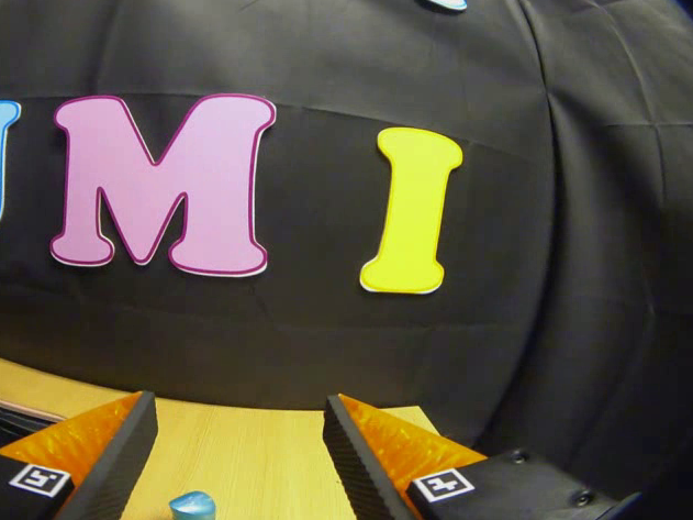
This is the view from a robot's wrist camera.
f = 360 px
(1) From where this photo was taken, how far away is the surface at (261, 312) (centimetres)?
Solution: 54.1 cm from the camera.
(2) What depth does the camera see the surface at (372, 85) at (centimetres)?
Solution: Roughly 53.0 cm.
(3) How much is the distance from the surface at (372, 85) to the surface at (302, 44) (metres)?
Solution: Around 0.140 m, point to point.
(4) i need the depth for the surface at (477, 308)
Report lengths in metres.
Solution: Looks like 0.653 m.
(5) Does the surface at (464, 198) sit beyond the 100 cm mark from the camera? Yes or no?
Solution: no
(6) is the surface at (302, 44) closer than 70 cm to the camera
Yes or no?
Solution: yes
